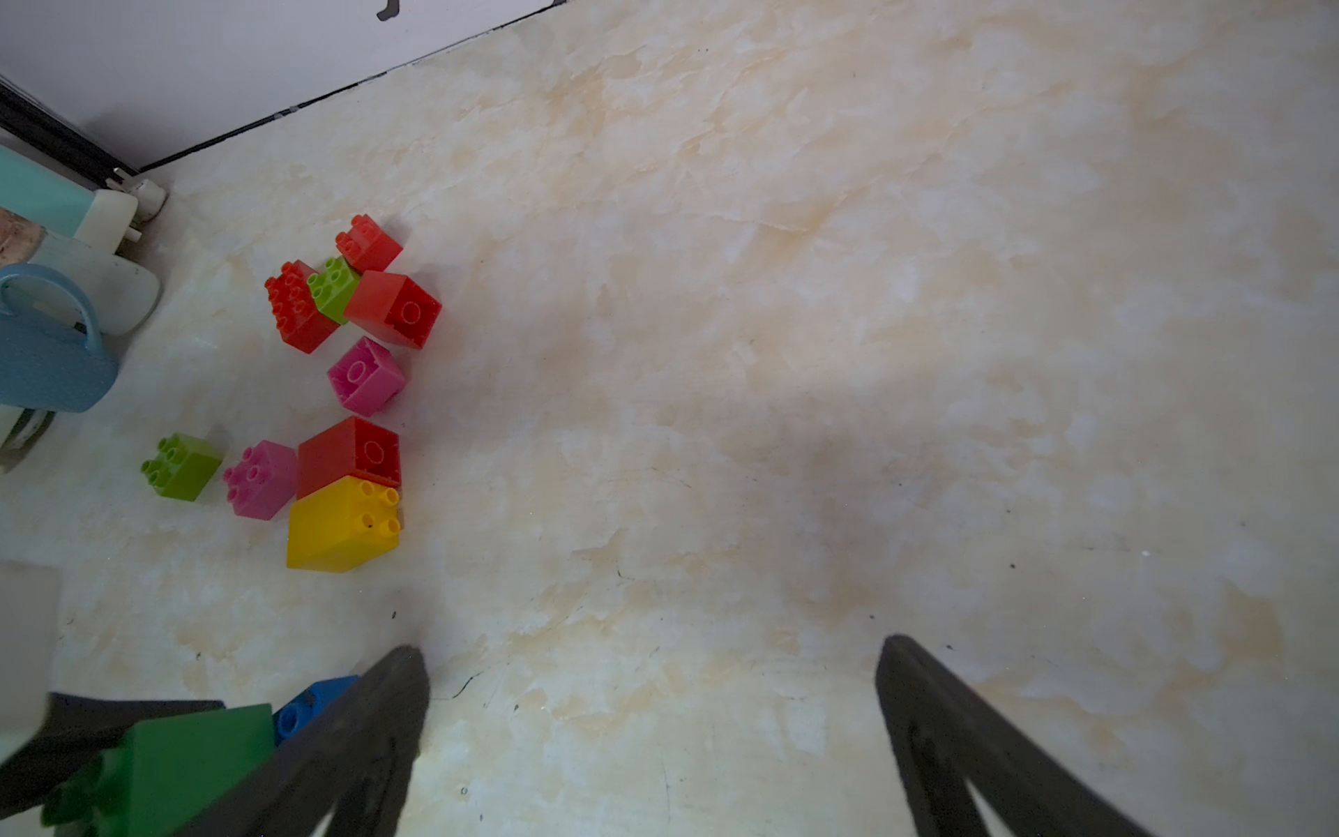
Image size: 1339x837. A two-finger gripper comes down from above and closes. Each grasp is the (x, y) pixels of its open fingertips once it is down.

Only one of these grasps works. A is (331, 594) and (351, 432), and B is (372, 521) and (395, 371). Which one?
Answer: A

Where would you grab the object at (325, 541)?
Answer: [[360, 585], [405, 416]]

